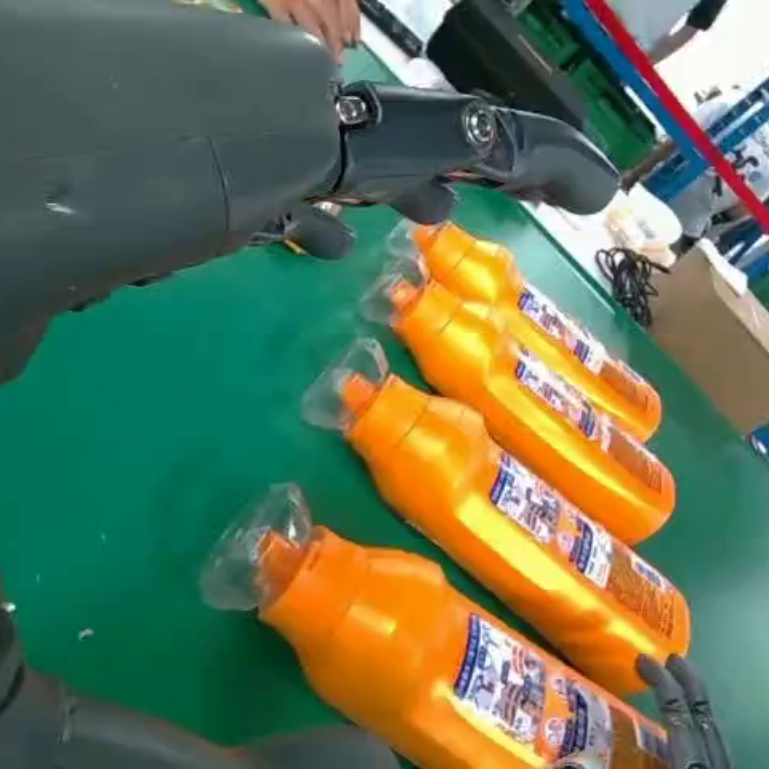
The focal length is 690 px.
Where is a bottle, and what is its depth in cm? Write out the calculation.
Pixel: (569, 577)
Edge pixels: (460, 563), (536, 476)
Apparent span = √((536 − 460)² + (563 − 476)²) = 116 px
Physical span ≈ 6.6 cm
Distance = focal length × physical span / apparent span = 690 × 6.6 / 116 = 39.3 cm
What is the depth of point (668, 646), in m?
0.40
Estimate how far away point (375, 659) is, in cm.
27.2
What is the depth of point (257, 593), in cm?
27.3
